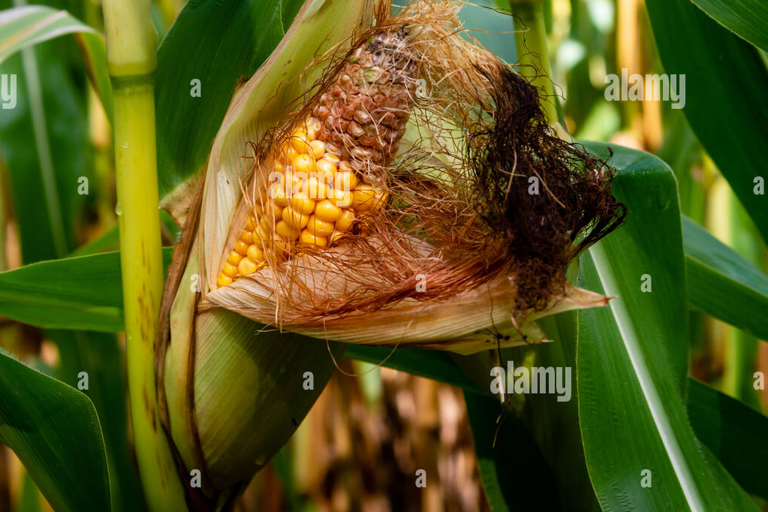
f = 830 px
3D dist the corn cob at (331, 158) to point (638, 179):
0.151 metres.
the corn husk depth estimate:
0.288 metres.
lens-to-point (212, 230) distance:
0.302 metres.
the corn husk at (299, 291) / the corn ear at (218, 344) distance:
0.039 metres.
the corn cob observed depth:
0.294 metres.
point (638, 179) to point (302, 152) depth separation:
0.063 metres.
